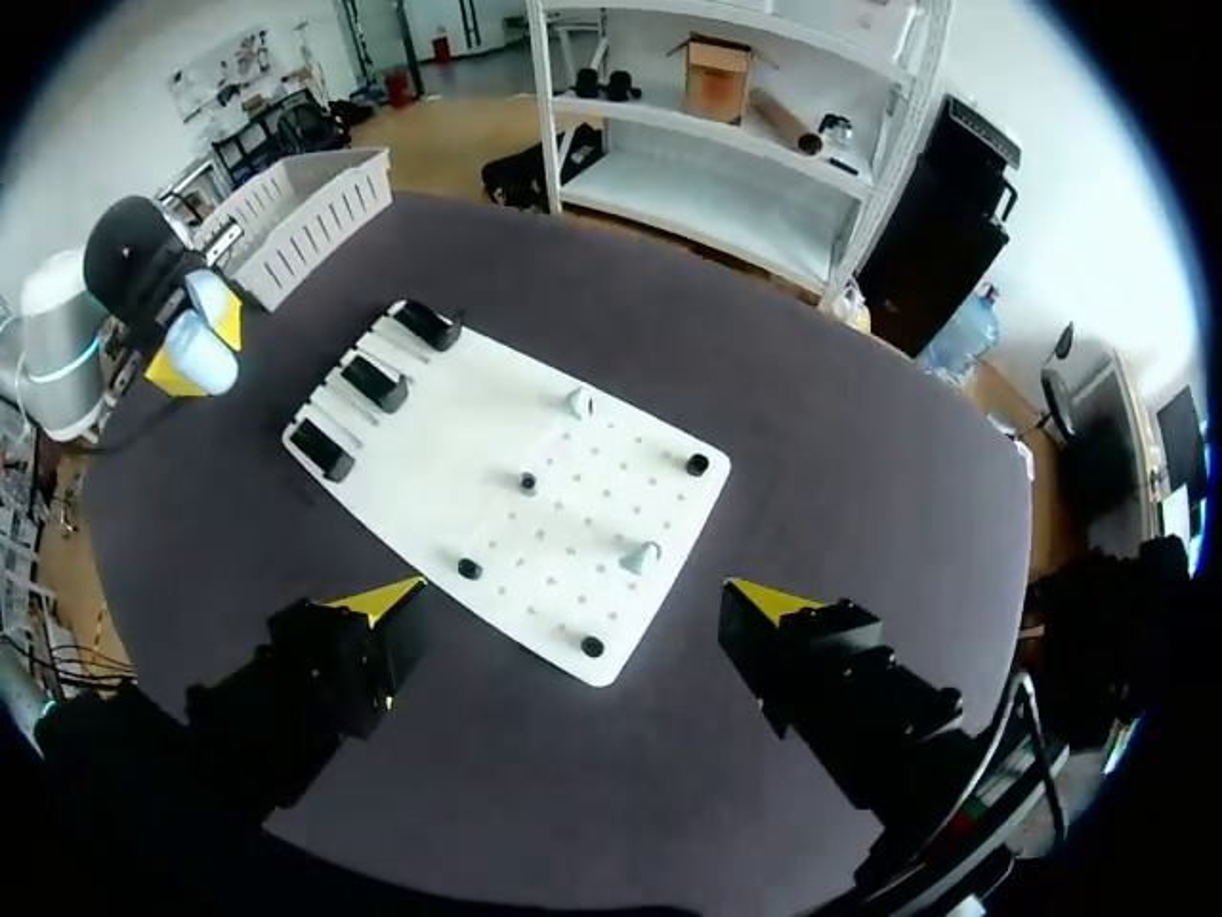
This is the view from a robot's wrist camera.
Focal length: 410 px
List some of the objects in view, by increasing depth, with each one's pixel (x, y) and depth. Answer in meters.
grey cone peg: [644, 556]; 0.211 m
grey cone peg: [579, 404]; 0.226 m
white pegboard: [556, 509]; 0.234 m
white plastic basket: [291, 216]; 0.285 m
white metal shelf: [661, 107]; 0.927 m
white metal shelf: [774, 234]; 1.281 m
black backpack: [518, 180]; 1.437 m

